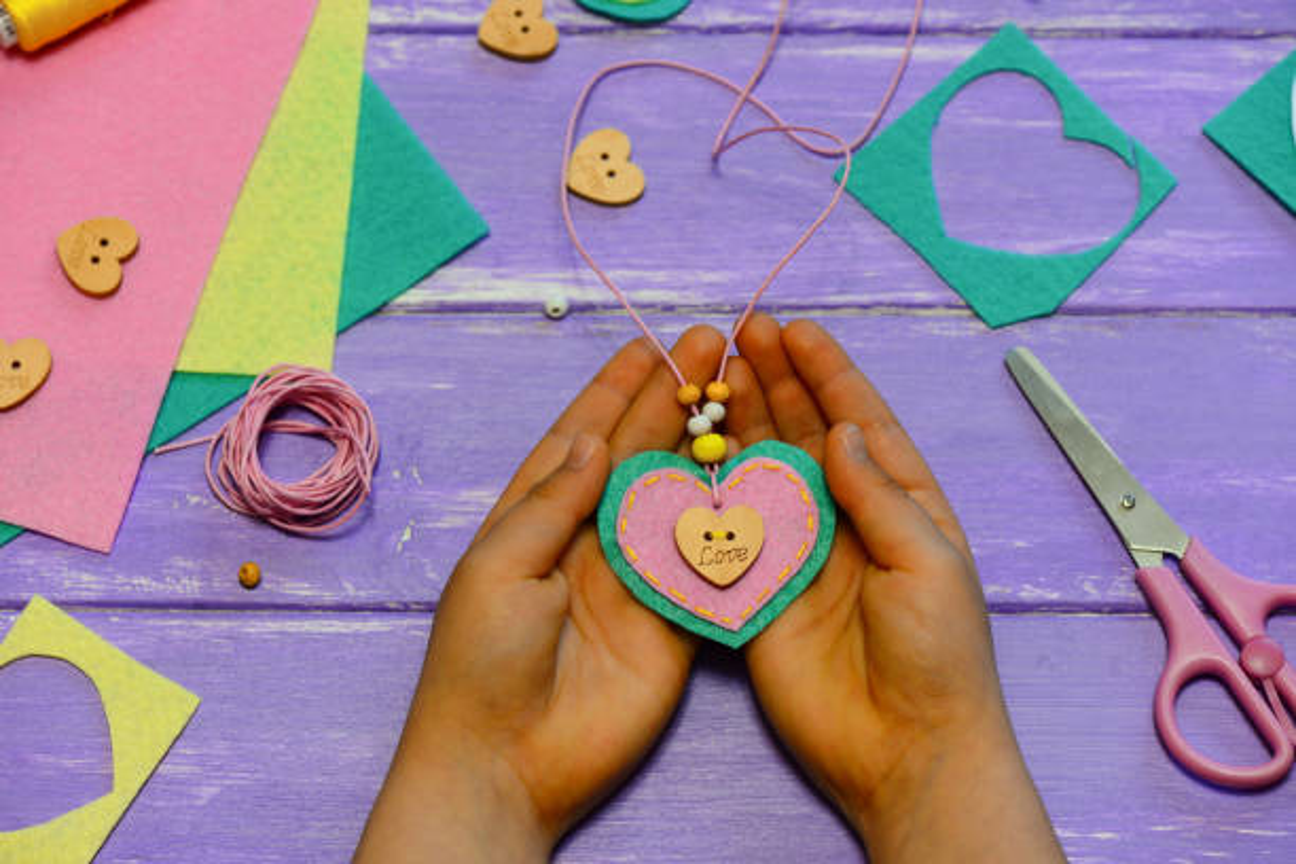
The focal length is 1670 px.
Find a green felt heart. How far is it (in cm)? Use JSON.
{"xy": [742, 486], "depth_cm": 40.0}
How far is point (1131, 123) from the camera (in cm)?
46.0
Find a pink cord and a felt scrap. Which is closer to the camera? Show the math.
Pink cord: at (320, 486), depth ≈ 40.5 cm
Felt scrap: at (920, 206), depth ≈ 44.6 cm
Depths: 40.5 < 44.6
Answer: pink cord
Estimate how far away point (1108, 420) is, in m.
0.427
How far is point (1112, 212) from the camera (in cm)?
44.8
